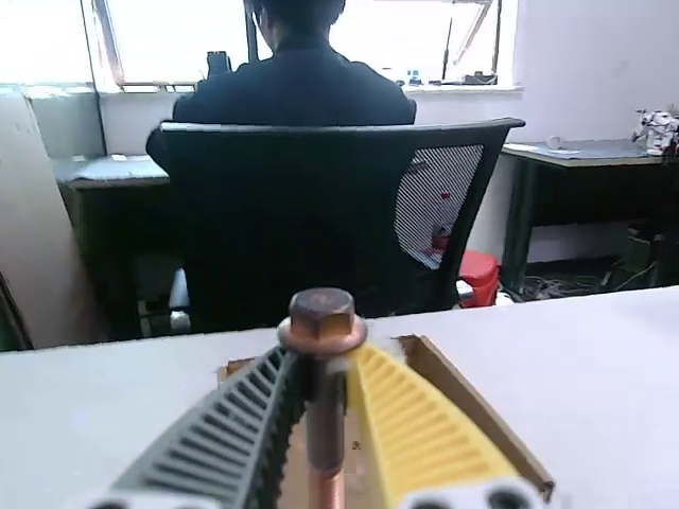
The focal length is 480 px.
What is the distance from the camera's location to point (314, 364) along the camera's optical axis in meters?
0.119

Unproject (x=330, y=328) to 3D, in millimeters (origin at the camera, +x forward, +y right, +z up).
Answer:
(117, -3, -17)

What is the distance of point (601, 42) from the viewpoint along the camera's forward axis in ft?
7.188

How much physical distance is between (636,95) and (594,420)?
2.402 metres

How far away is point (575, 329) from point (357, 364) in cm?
46.8

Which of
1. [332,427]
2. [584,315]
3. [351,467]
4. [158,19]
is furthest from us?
[158,19]

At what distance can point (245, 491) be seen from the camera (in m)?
0.078

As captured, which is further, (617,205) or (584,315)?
(617,205)

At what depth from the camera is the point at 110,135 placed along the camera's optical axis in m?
2.074

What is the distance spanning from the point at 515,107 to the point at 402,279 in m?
1.806

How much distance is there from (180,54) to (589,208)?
1.964 meters

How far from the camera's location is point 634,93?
2247 mm

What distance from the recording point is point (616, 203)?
7.305ft

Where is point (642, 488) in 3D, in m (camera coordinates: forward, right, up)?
(0.290, 0.183, -0.141)

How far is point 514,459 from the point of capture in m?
0.293

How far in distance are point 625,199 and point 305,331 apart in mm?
2505

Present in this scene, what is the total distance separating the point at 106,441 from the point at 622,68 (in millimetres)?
2570

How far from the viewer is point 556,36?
2.183m

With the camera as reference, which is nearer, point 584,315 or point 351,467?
point 351,467

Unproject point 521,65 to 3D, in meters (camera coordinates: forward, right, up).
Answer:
(2.208, 0.827, 0.879)

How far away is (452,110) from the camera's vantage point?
87.71 inches

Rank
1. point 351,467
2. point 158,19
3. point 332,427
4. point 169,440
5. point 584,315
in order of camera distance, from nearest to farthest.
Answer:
point 169,440
point 332,427
point 351,467
point 584,315
point 158,19

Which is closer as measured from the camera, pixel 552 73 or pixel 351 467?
pixel 351 467
